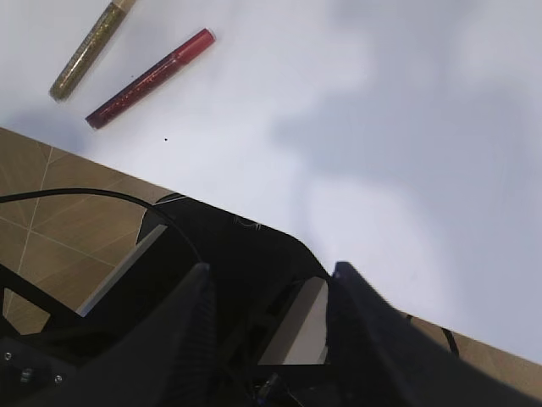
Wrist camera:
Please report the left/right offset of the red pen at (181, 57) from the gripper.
Left 6.5cm.
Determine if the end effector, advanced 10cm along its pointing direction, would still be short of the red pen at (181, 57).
Yes.
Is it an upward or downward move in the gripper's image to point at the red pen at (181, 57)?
Up.
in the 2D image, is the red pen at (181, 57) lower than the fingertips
No.
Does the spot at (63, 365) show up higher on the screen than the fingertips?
No.
